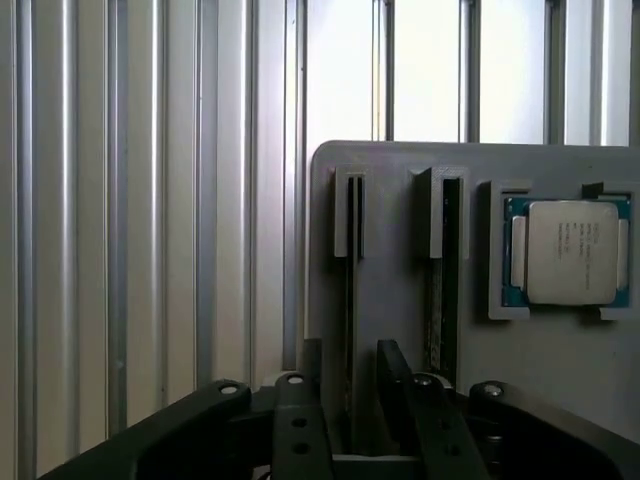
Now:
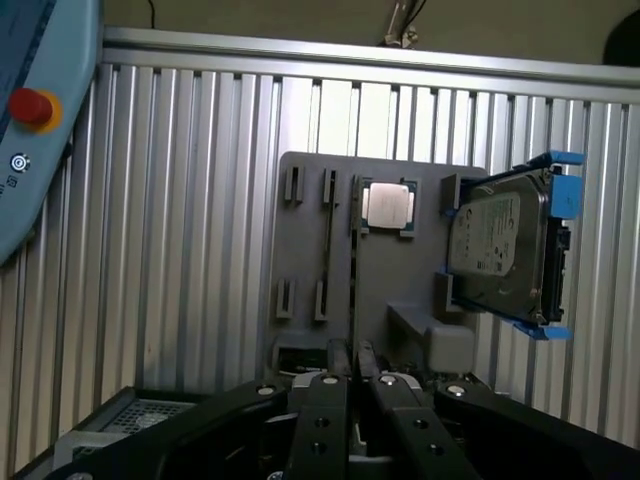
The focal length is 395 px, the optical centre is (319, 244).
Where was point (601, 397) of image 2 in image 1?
out of view
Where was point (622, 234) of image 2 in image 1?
out of view
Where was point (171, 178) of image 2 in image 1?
[77, 213]
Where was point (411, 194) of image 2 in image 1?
[622, 223]
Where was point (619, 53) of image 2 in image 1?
out of view
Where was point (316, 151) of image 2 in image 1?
[389, 136]
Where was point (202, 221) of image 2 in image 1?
[148, 304]
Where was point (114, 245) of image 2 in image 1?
out of view
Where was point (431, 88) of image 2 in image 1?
out of view
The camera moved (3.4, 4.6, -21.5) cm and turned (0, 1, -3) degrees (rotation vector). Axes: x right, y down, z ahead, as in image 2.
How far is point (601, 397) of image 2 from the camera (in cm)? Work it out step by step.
In image 1: out of view, so can't triangulate
Depth ~ 40.4 cm
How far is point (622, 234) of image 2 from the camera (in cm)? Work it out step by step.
In image 1: out of view, so can't triangulate
Depth ~ 40.8 cm
